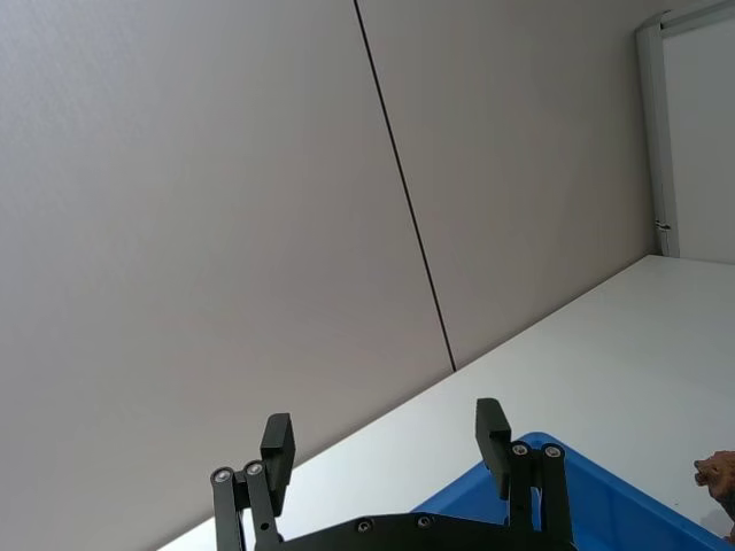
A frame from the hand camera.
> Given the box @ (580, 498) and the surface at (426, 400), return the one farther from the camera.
the surface at (426, 400)
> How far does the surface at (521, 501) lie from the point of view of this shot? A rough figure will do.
14 cm
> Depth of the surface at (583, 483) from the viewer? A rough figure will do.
32 cm
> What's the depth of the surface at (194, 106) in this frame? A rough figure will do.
42 cm
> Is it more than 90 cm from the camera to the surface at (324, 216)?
no
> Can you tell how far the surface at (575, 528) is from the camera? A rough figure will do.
34 cm
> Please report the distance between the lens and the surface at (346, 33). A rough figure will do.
48 cm
